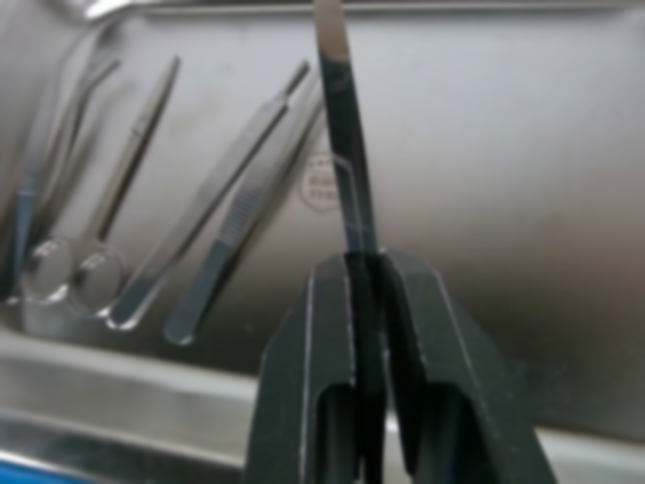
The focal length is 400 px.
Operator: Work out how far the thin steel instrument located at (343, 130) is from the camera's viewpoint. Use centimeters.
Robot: 9.5 centimetres.
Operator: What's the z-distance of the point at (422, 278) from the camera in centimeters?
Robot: Close to 7.6 centimetres.
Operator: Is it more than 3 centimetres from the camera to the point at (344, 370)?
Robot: Yes
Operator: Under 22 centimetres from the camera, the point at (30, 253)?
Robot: Yes
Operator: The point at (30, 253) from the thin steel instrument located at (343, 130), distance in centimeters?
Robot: About 14.0 centimetres.
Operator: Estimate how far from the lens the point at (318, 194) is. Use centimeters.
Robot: It's roughly 14.7 centimetres from the lens.
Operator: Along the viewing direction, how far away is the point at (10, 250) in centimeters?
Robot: 15.5 centimetres from the camera.
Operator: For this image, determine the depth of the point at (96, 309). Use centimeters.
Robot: About 14.3 centimetres from the camera.
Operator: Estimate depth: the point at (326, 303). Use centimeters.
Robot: It's about 7.2 centimetres away.
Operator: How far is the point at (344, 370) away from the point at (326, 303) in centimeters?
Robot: Close to 1.5 centimetres.
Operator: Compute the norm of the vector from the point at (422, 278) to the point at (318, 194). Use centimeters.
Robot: About 7.8 centimetres.
